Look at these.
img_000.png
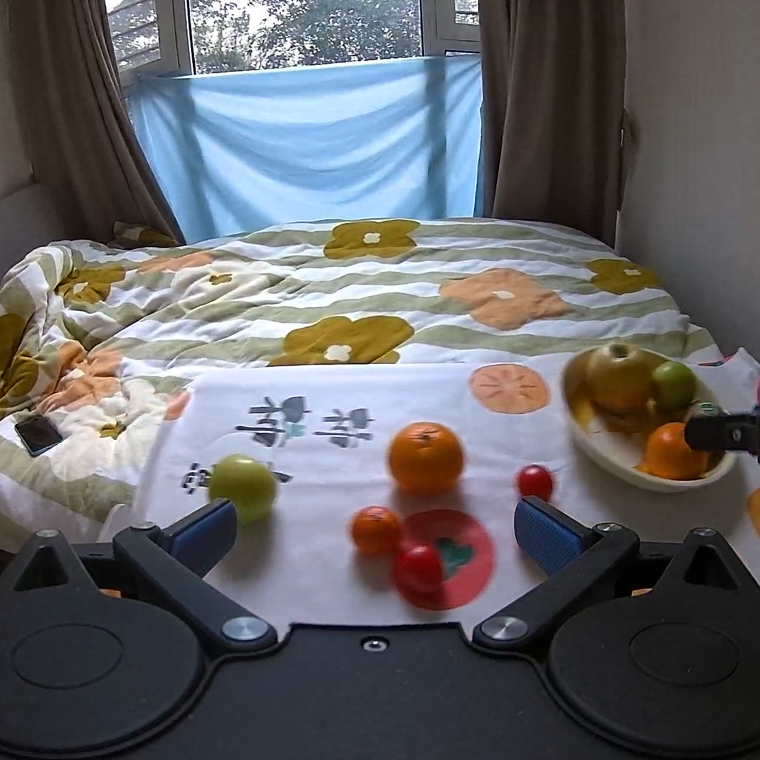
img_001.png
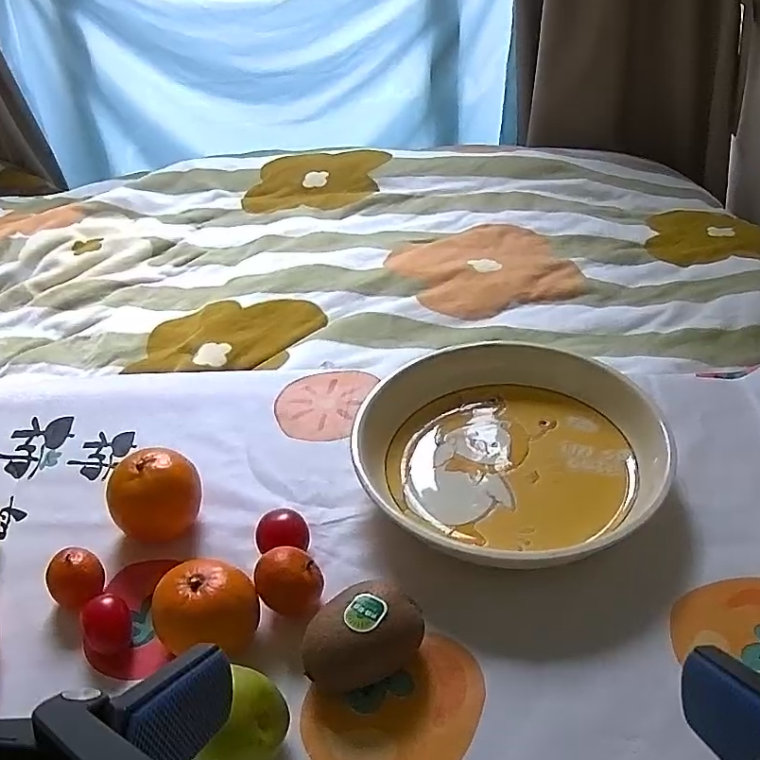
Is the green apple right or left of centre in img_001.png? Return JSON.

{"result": "left"}

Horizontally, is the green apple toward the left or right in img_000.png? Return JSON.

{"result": "left"}

